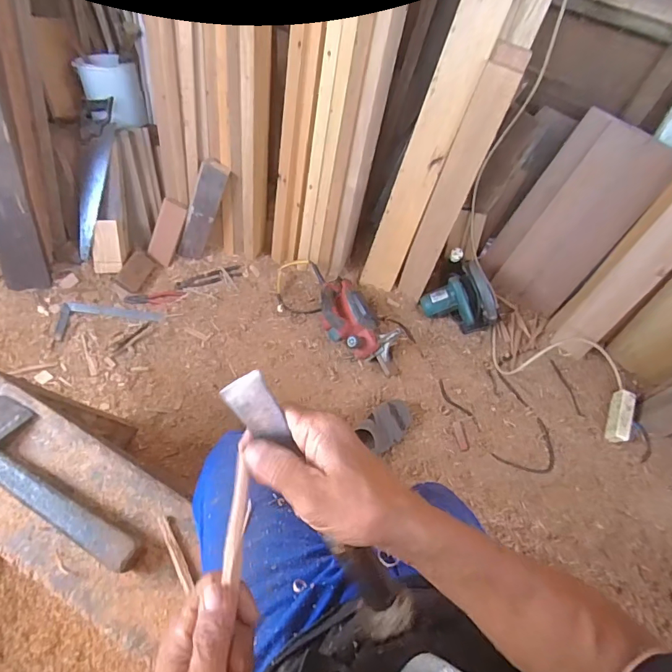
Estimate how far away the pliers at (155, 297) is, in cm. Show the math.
Edge pixels: (123, 301), (186, 294)
Physical span parallel to the image plane ≈ 20.8 cm
Apparent span = √((186 − 123)² + (301 − 294)²) = 63 px
Focal length ≈ 430 px
Distance from the camera = focal length × physical span / apparent span = 430 × 20.8 / 63 = 142.0 cm
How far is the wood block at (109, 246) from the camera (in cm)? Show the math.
Edge pixels: (105, 220), (108, 274)
Physical span parallel to the image plane ≈ 17.8 cm
Apparent span = √((108 − 105)² + (274 − 220)²) = 54 px
Distance from the camera = focal length × physical span / apparent span = 430 × 17.8 / 54 = 141.7 cm
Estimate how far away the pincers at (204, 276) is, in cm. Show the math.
Edge pixels: (174, 286), (242, 269)
Physical span parallel to the image plane ≈ 23.6 cm
Apparent span = √((242 − 174)² + (286 − 269)²) = 70 px
Distance from the camera = focal length × physical span / apparent span = 430 × 23.6 / 70 = 145.0 cm
